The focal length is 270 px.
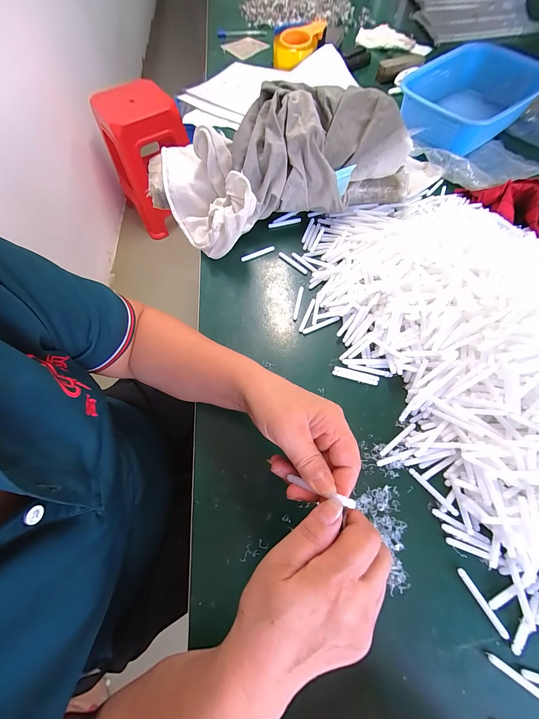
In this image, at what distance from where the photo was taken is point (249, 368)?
0.847 feet

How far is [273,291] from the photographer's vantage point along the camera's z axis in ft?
1.355

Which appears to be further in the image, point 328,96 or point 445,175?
point 445,175

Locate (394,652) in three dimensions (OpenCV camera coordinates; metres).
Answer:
(0.116, 0.272, 0.231)

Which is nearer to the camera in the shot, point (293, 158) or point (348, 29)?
point (293, 158)

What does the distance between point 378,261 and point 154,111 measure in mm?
1256

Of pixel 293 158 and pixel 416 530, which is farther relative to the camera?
pixel 293 158

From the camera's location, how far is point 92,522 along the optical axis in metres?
0.206

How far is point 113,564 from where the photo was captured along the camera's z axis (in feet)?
0.761

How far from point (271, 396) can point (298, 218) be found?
376 millimetres

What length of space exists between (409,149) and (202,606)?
0.652m

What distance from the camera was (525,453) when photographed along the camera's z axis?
265 mm

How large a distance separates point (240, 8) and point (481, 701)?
145.2cm

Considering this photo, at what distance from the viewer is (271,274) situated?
427 mm

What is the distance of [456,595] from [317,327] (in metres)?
0.330

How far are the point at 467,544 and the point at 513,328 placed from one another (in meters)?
0.243

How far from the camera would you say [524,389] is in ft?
0.935

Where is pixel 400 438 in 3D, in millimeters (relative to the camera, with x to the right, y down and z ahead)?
(157, 96, 310)

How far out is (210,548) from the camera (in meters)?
0.270

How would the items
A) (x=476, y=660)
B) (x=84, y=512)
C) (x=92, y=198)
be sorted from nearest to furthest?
(x=84, y=512), (x=476, y=660), (x=92, y=198)

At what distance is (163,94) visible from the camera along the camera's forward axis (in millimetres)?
1115

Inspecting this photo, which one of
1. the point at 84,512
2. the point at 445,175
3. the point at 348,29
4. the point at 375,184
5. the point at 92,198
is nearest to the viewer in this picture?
the point at 84,512

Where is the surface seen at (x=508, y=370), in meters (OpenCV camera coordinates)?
(0.269, 0.014, 0.293)
